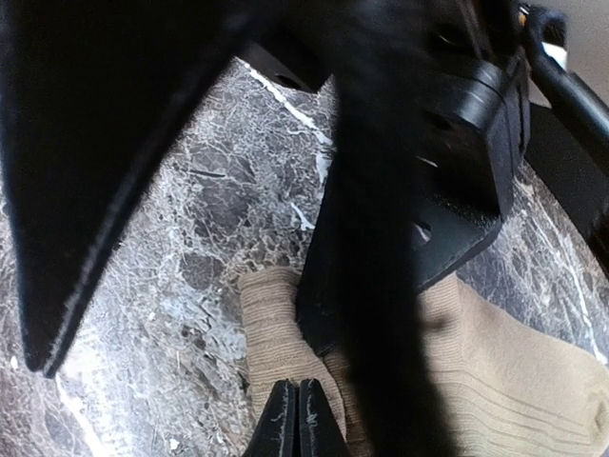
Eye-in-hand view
Where along the depth axis is the spot at (115,289), counting from the camera?
Approx. 0.113m.
Need depth of the spot at (235,132) from the camera.
Approx. 0.167m.
Okay, the spot at (204,193) versus the spot at (265,102): which one's closer to the camera?
The spot at (204,193).
